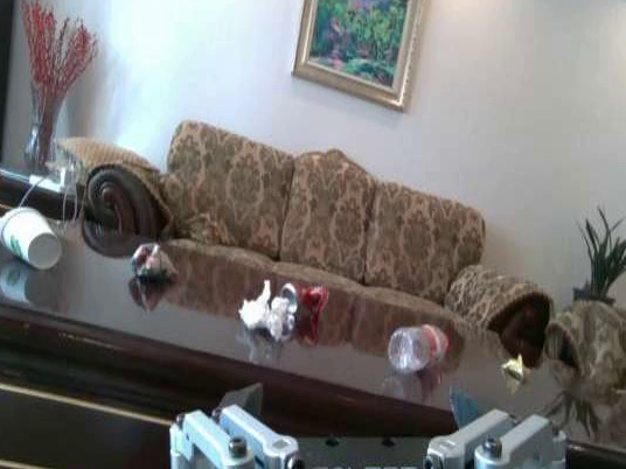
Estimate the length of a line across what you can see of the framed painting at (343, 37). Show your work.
Actual size ≈ 80.8 cm
Edge pixels: (300, 31), (416, 48)
Size in the image = √((416 - 300)² + (48 - 31)²) = 117 px
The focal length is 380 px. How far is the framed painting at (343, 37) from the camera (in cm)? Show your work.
Distance from the camera = focal length × actual size / size in the image = 380 × 80.8 / 117 = 262.4 cm
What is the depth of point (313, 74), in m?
2.585
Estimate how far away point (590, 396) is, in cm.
96.1
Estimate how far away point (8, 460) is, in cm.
58.3
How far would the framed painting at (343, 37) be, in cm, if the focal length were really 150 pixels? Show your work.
Distance from the camera = focal length × actual size / size in the image = 150 × 80.8 / 117 = 103.6 cm
